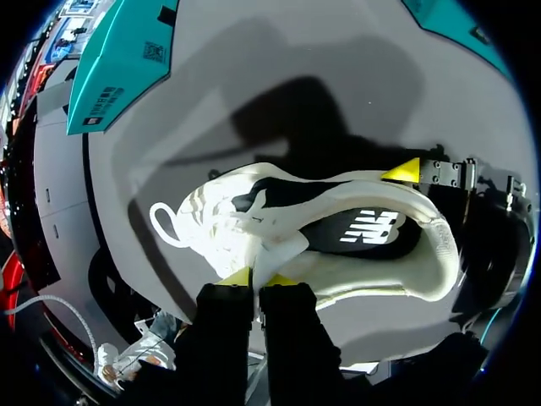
What is the distance between the camera and the insole at <364, 233> (metres)? Just the number.
=> 0.133
What is the distance between the camera and the point at <357, 94> (metres)? Just the number.
=> 0.142
What is the distance between the camera and the point at <174, 199> (metres)? Just the number.
=> 0.276
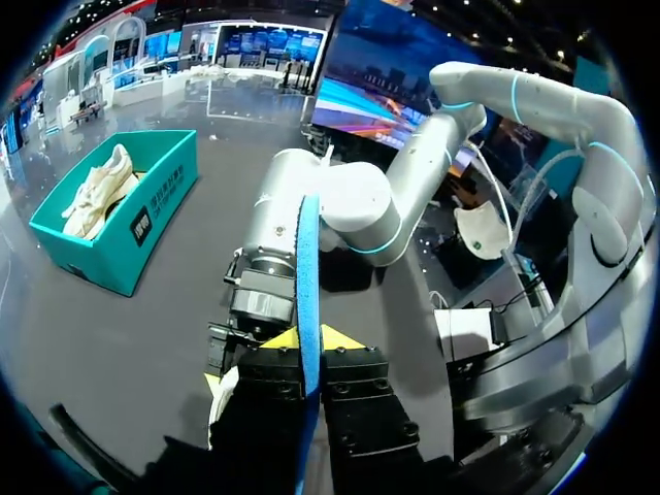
What is the distance between the camera and the insole at <306, 289> (metres)? Just the number.
=> 0.085
What is the distance between the camera and the point at <171, 349> (metres)? Just the number.
=> 0.248
What is the distance between the camera and the point at <472, 238> (metres)? Just the number.
=> 1.603
